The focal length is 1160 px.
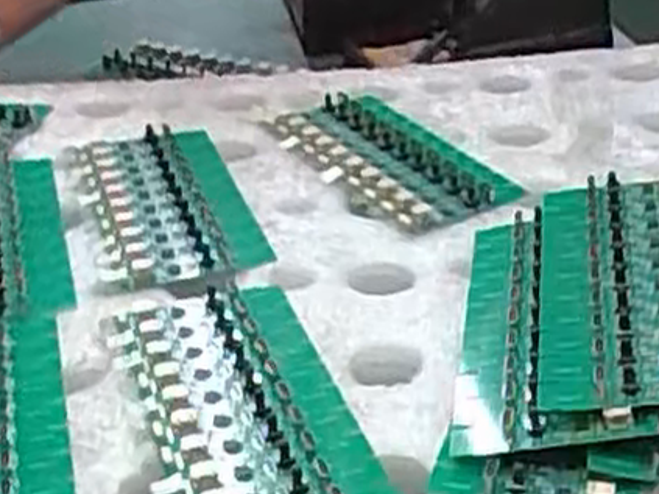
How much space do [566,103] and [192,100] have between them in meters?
0.195

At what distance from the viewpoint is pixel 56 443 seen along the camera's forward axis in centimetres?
37.6

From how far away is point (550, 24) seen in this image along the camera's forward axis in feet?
2.311

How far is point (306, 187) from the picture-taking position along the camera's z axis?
1.723 feet

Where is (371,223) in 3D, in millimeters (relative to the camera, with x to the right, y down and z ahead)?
(18, -10, 493)

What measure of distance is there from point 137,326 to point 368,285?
9.1cm

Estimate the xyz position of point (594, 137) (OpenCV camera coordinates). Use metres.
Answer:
(0.126, -0.052, 0.545)

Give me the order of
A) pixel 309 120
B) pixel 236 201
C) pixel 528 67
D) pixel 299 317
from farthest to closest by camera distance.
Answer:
pixel 528 67
pixel 309 120
pixel 236 201
pixel 299 317

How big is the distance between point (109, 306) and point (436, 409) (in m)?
0.139

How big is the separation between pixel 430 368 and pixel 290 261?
94mm

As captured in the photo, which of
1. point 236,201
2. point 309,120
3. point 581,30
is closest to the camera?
point 236,201

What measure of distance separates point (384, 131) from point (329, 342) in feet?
0.545

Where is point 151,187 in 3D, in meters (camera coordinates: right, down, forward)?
(-0.078, -0.026, 0.524)

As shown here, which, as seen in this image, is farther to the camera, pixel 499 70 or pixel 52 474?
pixel 499 70

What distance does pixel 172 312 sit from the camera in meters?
0.428

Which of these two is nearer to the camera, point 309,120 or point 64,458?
point 64,458

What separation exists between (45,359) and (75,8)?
0.494 metres

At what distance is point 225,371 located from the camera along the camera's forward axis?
40.1 centimetres

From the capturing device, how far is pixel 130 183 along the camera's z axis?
0.533m

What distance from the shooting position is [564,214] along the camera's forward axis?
45.2cm

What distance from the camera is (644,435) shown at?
13.10 inches

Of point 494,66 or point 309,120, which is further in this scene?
point 494,66

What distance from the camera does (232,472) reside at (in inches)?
13.88
